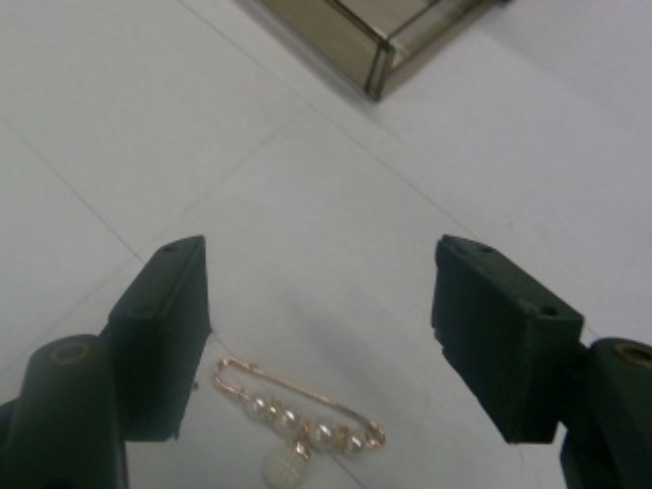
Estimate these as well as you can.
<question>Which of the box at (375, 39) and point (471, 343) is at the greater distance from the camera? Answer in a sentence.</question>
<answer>I think the box at (375, 39).</answer>
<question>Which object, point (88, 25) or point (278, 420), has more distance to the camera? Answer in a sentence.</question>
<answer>It's point (88, 25).</answer>
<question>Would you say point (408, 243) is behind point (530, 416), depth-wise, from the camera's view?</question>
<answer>Yes.</answer>
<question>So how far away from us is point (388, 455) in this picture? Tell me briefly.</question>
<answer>14.5cm or so.</answer>
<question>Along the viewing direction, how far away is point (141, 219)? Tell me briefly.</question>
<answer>Looks like 15.9cm.</answer>
